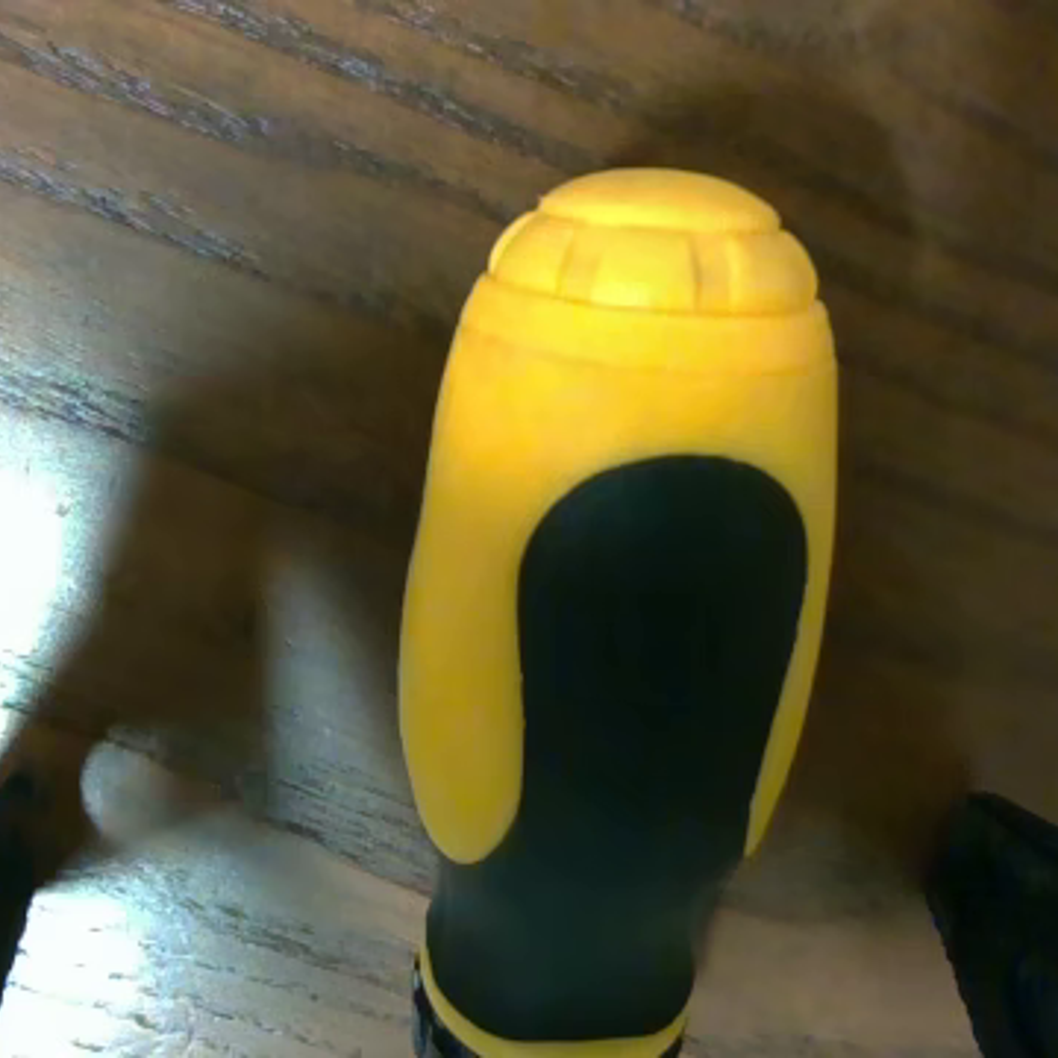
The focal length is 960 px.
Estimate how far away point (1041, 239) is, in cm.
7.9
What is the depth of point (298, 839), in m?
0.097
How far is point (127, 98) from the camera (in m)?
0.077
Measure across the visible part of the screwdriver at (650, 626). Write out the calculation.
Physical span: about 3.0 cm
Edge pixels: (406, 592), (816, 650)
Apparent span = sqrt((816 - 406)^2 + (650 - 592)^2) = 414 px
